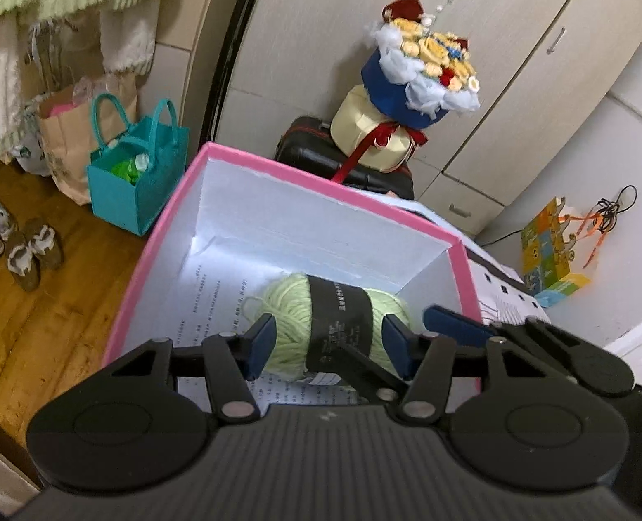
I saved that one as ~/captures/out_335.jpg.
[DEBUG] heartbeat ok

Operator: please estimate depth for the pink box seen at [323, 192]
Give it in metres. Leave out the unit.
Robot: 0.207
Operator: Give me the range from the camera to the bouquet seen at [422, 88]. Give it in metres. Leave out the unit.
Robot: 0.456
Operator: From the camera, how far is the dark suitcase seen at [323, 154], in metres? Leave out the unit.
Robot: 0.680
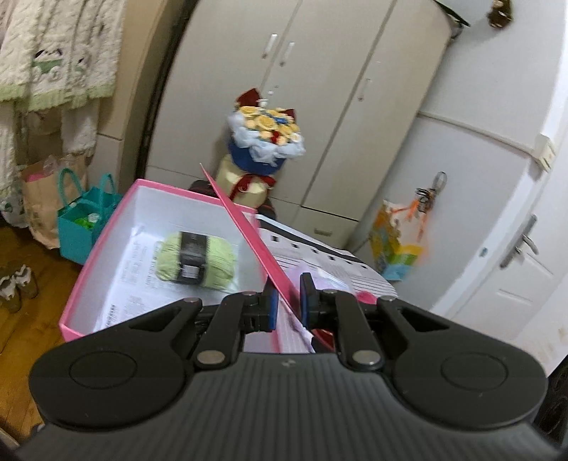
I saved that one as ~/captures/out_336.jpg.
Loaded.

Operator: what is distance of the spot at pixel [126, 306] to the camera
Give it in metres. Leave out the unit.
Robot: 0.297
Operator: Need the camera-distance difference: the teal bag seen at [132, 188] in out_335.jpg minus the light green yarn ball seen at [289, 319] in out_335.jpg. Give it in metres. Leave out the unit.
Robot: 0.421
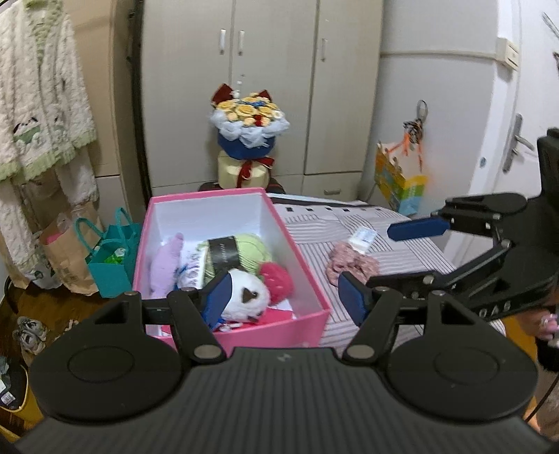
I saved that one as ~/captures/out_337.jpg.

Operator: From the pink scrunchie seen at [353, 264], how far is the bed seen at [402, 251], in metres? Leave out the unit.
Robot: 0.160
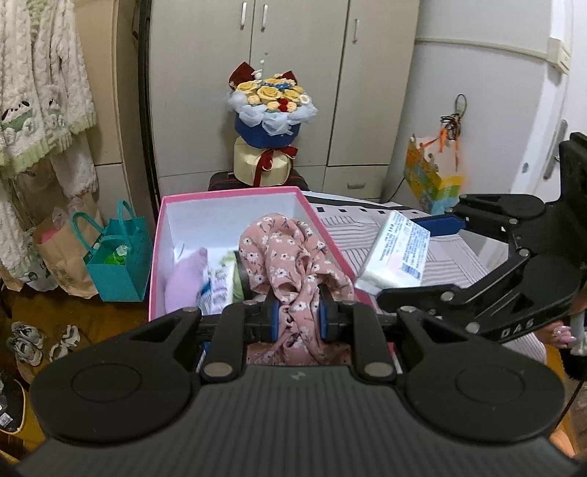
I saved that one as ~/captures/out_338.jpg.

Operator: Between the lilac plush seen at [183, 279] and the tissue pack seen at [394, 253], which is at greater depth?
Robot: lilac plush
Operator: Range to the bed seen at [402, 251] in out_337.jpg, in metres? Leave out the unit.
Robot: 0.530
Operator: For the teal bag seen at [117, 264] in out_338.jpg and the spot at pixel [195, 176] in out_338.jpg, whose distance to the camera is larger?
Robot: spot at pixel [195, 176] in out_338.jpg
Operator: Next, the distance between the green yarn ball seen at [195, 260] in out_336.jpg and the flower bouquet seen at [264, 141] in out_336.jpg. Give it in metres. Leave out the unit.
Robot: 0.503
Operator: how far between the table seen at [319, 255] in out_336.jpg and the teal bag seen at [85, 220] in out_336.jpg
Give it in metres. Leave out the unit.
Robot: 0.893
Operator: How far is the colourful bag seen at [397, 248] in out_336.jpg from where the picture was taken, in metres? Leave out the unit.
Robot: 0.860
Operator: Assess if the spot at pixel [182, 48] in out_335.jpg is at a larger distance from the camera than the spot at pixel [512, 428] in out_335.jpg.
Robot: Yes
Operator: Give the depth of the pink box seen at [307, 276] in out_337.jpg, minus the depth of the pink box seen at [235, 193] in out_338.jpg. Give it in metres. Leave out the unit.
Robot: -0.086
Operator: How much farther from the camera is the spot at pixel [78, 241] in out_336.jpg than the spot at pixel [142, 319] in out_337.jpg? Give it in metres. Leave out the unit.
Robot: 0.657
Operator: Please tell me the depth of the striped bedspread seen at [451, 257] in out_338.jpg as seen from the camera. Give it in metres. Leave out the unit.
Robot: 0.511
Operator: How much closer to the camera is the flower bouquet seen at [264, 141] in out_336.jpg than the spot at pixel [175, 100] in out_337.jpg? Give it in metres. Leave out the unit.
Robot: 0.136
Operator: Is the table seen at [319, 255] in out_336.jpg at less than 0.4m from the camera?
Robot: No
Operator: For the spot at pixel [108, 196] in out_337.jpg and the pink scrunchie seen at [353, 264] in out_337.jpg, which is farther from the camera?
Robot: spot at pixel [108, 196] in out_337.jpg
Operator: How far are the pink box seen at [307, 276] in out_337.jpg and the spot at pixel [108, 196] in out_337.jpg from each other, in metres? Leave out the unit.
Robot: 1.197
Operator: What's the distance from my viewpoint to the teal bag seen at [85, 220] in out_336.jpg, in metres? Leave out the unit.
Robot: 0.819
